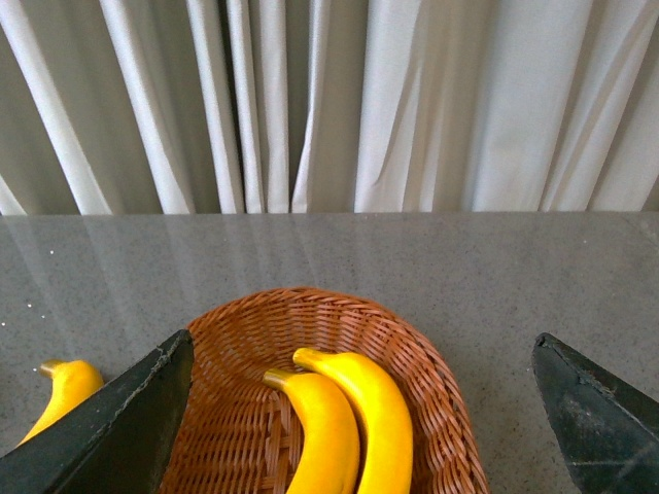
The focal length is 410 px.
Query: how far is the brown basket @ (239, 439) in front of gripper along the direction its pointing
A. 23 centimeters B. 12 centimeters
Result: B.
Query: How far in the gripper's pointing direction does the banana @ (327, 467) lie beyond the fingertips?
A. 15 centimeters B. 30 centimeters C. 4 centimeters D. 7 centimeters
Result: D.
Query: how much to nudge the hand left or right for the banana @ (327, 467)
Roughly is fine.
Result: 1 centimeter to the left
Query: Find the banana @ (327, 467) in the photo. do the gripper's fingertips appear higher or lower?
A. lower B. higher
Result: B.
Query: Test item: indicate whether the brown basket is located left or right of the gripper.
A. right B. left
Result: B.
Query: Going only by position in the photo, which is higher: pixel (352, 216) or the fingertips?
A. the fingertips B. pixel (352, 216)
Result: B.
